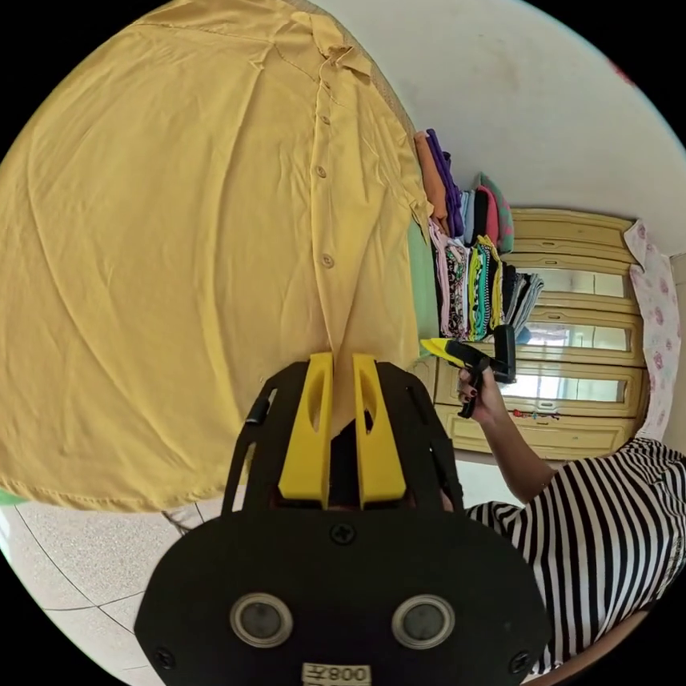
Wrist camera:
Q: Estimate how far from the lens the spot at pixel (388, 181) is.
A: That's 15.7 inches.
Q: As seen in the photo, which lies farther from the camera: the spot at pixel (226, 212) or the spot at pixel (490, 249)?
A: That's the spot at pixel (490, 249).
Q: Which is the more distant of the spot at pixel (423, 318) and the spot at pixel (178, 494)?
A: The spot at pixel (423, 318) is farther.
Q: Given the spot at pixel (457, 182) and the spot at pixel (395, 219), return the one farther from the camera.
A: The spot at pixel (457, 182) is further away.
Q: Find the distance between the spot at pixel (395, 219) and the spot at pixel (388, 181).
A: ~3.5 inches
